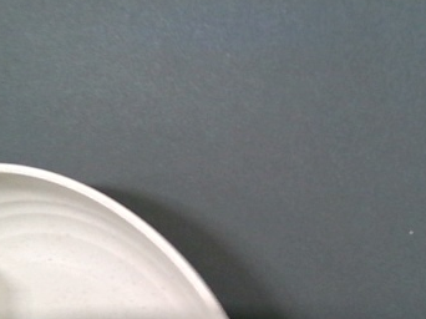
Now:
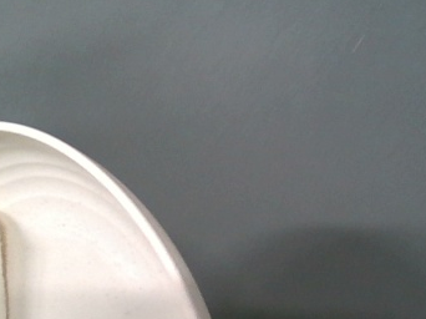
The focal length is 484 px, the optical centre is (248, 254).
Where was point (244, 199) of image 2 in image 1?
[7, 136]
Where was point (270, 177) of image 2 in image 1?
[44, 93]
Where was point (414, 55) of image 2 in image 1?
out of view
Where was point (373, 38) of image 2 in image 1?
out of view
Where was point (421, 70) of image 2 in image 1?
out of view
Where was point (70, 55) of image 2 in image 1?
out of view
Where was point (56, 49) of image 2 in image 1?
out of view
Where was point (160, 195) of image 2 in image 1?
out of view
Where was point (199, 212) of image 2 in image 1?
out of view
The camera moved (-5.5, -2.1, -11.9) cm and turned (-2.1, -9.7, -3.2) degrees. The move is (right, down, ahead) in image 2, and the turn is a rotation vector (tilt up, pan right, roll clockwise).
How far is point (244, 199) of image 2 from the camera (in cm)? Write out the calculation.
Same point in image 1: (7, 136)
Lens distortion: small
Without the rotation = (7, 136) rotated by (2.1, 9.7, 3.2) degrees = (107, 115)
Disparity in x = 107 − 244 = -137 px
Pixels from centre = 107 − 248 = -141 px
Depth = (focal length × move right − pixels from centre × move ahead) / disparity = (484 × (-5.5) − (-141) × (-11.9)) / (-137) = (-2662 − 1677.9) / (-137) = -4339.9 / (-137) = 31.7 cm
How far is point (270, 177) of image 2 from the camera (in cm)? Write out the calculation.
Same point in image 1: (44, 93)
Lens distortion: small
Without the rotation = (44, 93) rotated by (2.1, 9.7, 3.2) degrees = (142, 74)
Disparity in x = 142 − 270 = -128 px
Pixels from centre = 142 − 248 = -106 px
Depth = (focal length × move right − pixels from centre × move ahead) / disparity = (484 × (-5.5) − (-106) × (-11.9)) / (-128) = (-2662 − 1261.4) / (-128) = -3923.4 / (-128) = 30.7 cm
